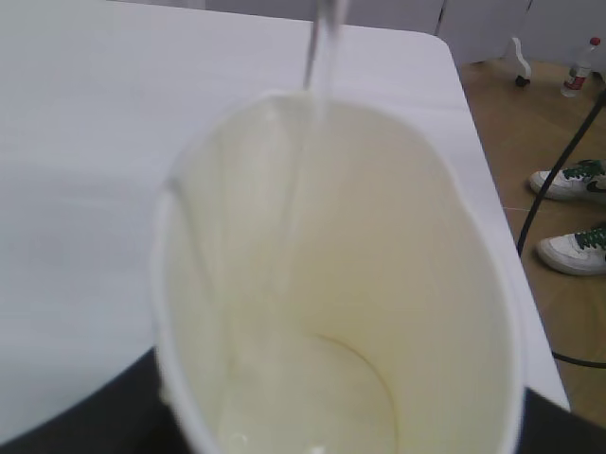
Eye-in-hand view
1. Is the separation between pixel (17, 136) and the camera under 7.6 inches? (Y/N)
N
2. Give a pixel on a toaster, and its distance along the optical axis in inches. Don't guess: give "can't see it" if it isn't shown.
can't see it
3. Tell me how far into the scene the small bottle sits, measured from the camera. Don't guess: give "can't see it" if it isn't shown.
Approximately 69.0 inches.
